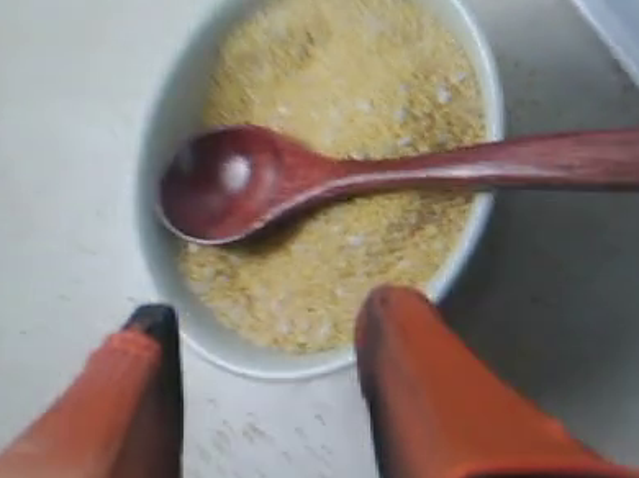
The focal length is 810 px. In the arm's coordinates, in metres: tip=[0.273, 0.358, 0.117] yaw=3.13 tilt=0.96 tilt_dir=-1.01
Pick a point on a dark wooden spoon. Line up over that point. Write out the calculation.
Dark wooden spoon: pixel (241, 177)
Spot straight below the gripper: (562, 426)
Error right in the image ≈ -0.073 m
Error up in the image ≈ 0.071 m
Image right, in the arm's axes = (cos(yaw), sin(yaw)) = (cos(3.13), sin(3.13)) = (-1.000, 0.012)
Image up, in the arm's axes = (-sin(yaw), cos(yaw)) = (-0.012, -1.000)
Move = error right × image right + error up × image up = -0.073 × (-1.000, 0.012) + 0.071 × (-0.012, -1.000) = (0.072, -0.072) m
Goal = tip + move = (0.273, 0.358) + (0.072, -0.072) = (0.345, 0.286) m
Length of the move = √(0.072² + (-0.072)²) = 0.102 m
Lined up before the move (within 0.02 m)? 0.102 ≥ 0.02, so no
